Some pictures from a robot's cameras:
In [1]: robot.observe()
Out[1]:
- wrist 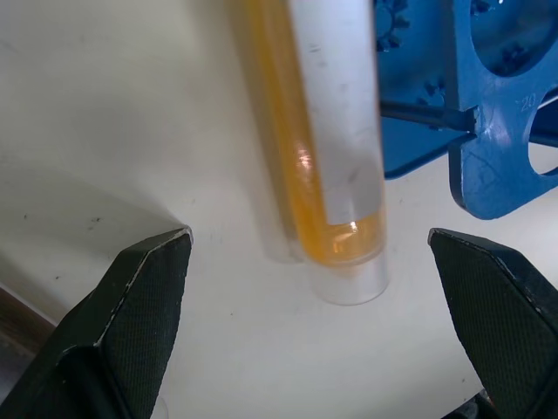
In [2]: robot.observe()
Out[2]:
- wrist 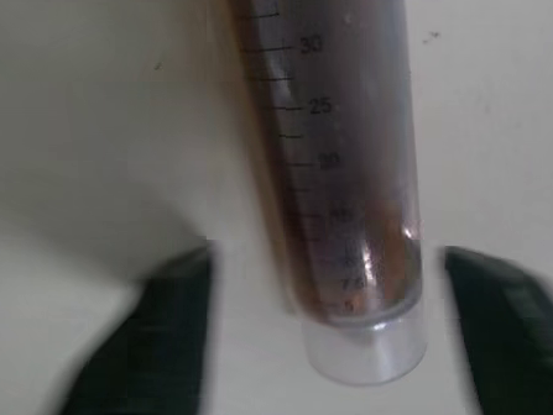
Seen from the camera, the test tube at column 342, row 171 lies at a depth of 0.09 m.
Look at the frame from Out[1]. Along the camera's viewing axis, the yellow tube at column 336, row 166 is 0.09 m out.
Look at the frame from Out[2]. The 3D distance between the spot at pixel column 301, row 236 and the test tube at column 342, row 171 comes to 0.02 m.
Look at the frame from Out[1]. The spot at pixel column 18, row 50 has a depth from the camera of 0.07 m.
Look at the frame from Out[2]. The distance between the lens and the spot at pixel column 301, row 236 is 0.10 m.
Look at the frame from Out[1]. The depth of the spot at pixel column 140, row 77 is 0.08 m.
